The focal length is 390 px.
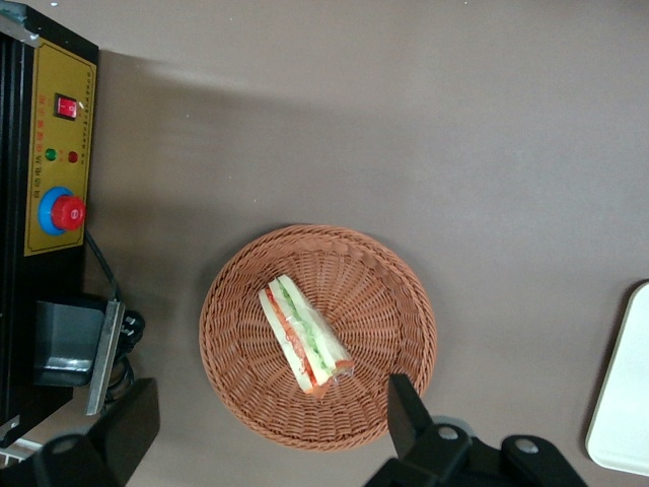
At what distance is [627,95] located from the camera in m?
0.47

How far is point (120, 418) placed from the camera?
4.53 inches

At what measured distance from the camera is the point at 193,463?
0.58 metres

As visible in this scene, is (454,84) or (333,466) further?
(333,466)

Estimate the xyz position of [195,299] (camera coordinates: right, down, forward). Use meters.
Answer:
(-0.182, 0.071, 0.542)

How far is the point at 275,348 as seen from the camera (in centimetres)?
52.8

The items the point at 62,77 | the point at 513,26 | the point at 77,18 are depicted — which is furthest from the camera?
the point at 77,18

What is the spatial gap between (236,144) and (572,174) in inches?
16.78

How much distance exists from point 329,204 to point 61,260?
344 mm

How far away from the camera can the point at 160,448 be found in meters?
0.58

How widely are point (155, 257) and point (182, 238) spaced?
0.05 m

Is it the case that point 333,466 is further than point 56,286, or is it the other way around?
point 333,466

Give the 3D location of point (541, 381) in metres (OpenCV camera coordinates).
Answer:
(0.290, 0.181, 0.531)

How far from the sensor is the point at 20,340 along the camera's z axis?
0.45 meters

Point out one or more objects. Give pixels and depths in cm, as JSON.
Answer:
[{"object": "sandwich", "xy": [304, 335], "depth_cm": 43.9}, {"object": "basket", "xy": [395, 294], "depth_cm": 50.4}]

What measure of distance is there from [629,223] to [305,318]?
42.3 centimetres

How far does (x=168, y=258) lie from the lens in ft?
1.76

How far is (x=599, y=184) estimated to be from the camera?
0.49m
